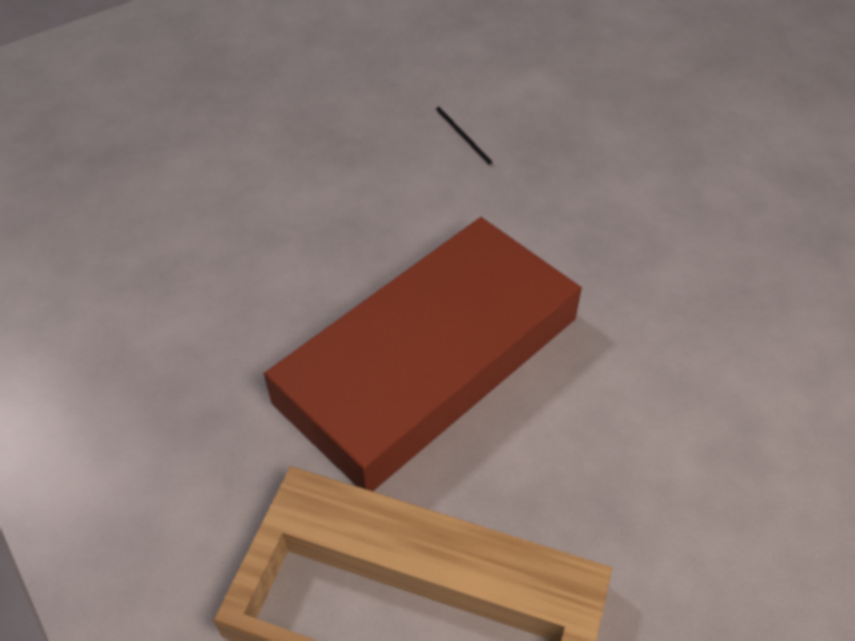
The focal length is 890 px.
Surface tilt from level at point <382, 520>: 0 degrees
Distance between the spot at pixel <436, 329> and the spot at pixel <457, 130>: 18.3 centimeters
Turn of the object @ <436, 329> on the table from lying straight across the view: 44 degrees
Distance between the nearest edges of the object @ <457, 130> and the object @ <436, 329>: 7.2 centimeters
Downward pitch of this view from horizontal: 52 degrees
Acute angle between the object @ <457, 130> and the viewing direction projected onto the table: 31 degrees
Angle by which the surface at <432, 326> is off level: 0 degrees
